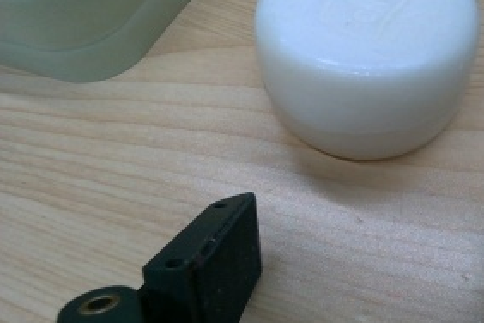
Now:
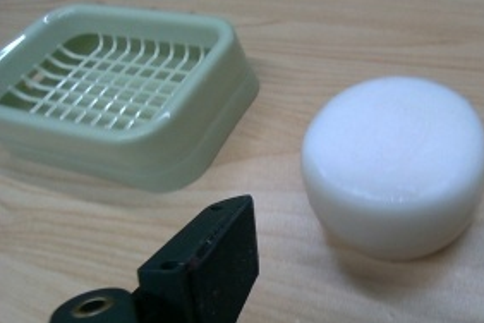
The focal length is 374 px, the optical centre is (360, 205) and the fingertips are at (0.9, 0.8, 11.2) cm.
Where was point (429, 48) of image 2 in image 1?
out of view
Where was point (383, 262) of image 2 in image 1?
[350, 162]
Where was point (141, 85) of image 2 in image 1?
out of view
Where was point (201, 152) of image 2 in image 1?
[132, 35]
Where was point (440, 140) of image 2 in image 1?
[423, 6]
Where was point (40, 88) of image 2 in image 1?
out of view
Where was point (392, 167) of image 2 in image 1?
[365, 32]
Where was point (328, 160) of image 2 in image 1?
[288, 21]
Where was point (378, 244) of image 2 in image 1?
[346, 130]
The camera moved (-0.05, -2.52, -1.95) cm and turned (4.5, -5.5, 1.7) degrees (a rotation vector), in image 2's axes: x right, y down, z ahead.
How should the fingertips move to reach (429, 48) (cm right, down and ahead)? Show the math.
Match in image 1: out of view, so can't triangulate
Estimated depth ≈ 20.4 cm
Right of the camera = (x - centre x) × depth / focal length = (429 - 360) × 20.4 / 374 = 3.8 cm
Down from the camera = (y - centre y) × depth / focal length = (48 - 205) × 20.4 / 374 = -8.6 cm
From the fingertips = (right, down, depth) - fingertips = (3.8, -8.6, 20.4) - (0.9, 0.8, 11.2) = (2.9, -9.4, 9.2) cm
Is that point where the fingertips would close? no
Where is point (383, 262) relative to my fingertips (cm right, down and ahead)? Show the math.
Match in image 1: (350, 162)
Lens distortion: small
Corrected for the turn = (350, 162) rotated by (-4.5, 5.5, -1.7) degrees = (385, 191)
Parallax in y = 191 - 262 = -71 px
Pixels from centre = 191 - 205 = -14 px
Depth = (focal length × move down - pixels from centre × move ahead) / parallax = (374 × (-2.52) - (-14) × (-1.95)) / (-71) = (-942.48 - 27.3) / (-71) = -969.78 / (-71) = 13.7 cm
Right of the camera = (x - centre x) × depth / focal length = (383 - 360) × 13.7 / 374 = 0.8 cm
Down from the camera = (y - centre y) × depth / focal length = (262 - 205) × 13.7 / 374 = 2.1 cm
From the fingertips = (right, down, depth) - fingertips = (0.8, 2.1, 13.7) - (0.9, 0.8, 11.2) = (-0.1, 1.3, 2.5) cm
Is that point where the fingertips would close? no
